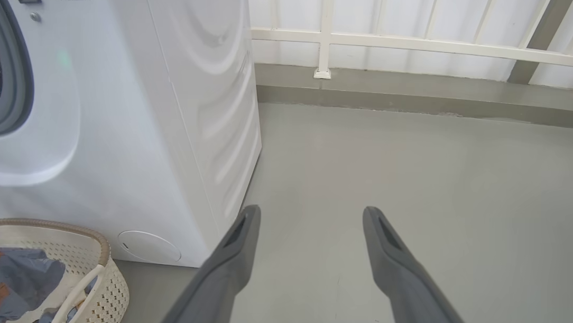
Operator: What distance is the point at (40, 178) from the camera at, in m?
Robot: 0.366 m or so.
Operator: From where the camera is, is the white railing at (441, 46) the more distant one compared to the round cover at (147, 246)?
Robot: Yes
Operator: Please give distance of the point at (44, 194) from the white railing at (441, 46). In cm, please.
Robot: It comes to 113.7 cm.
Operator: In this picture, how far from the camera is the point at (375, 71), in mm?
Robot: Depth: 1072 mm.
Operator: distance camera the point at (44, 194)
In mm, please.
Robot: Approximately 380 mm.
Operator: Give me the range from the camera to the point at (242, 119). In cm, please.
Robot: Around 55.6 cm.
